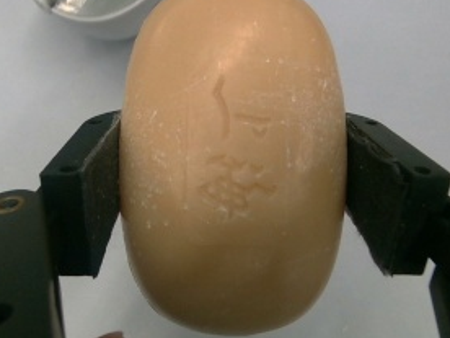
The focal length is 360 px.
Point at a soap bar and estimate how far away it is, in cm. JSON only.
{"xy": [233, 129], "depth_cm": 7.9}
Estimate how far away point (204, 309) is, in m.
0.08
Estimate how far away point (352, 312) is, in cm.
18.3
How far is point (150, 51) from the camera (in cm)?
8.9
